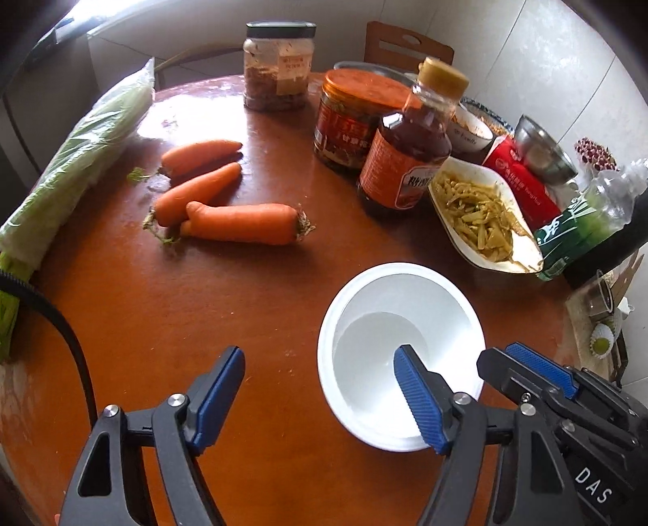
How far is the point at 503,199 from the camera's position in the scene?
25.6 centimetres

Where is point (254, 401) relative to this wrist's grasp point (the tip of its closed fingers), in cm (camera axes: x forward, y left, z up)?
(2.0, 4.5, -4.6)

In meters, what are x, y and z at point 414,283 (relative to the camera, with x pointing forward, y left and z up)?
(0.152, -0.059, -0.001)

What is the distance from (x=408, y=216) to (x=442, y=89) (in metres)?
0.139

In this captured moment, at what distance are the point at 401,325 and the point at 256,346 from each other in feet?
0.351

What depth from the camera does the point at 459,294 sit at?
14.6 cm

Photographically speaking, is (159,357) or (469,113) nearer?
(159,357)

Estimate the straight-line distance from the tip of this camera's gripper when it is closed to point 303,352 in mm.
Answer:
44

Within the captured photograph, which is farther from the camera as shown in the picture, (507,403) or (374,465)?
(507,403)

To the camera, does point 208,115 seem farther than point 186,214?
Yes

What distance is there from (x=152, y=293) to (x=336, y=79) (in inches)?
9.83

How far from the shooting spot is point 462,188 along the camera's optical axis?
24.0 cm

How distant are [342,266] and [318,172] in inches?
4.48

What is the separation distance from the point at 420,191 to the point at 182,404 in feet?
0.713

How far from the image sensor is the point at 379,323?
179 mm

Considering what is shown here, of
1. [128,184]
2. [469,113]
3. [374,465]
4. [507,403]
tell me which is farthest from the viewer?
[469,113]

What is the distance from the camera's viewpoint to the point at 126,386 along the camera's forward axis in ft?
0.437

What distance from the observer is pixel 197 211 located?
17.1 centimetres

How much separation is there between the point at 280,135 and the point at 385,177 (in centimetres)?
16.3

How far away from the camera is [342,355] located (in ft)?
0.550

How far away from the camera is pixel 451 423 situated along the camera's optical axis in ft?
0.205

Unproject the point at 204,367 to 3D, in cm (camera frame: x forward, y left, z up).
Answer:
(15.3, 8.2, -5.9)

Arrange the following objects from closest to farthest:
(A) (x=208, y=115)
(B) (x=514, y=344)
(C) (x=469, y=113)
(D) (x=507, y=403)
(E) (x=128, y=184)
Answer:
(B) (x=514, y=344), (D) (x=507, y=403), (E) (x=128, y=184), (A) (x=208, y=115), (C) (x=469, y=113)

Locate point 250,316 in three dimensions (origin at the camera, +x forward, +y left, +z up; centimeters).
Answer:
(17.4, 5.2, -2.4)

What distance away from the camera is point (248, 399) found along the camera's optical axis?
0.492 ft

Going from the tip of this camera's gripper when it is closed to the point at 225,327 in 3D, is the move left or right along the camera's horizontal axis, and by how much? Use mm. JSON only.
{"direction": "left", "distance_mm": 69}

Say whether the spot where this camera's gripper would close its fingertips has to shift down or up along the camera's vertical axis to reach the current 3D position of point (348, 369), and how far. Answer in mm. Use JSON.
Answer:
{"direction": "down", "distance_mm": 26}
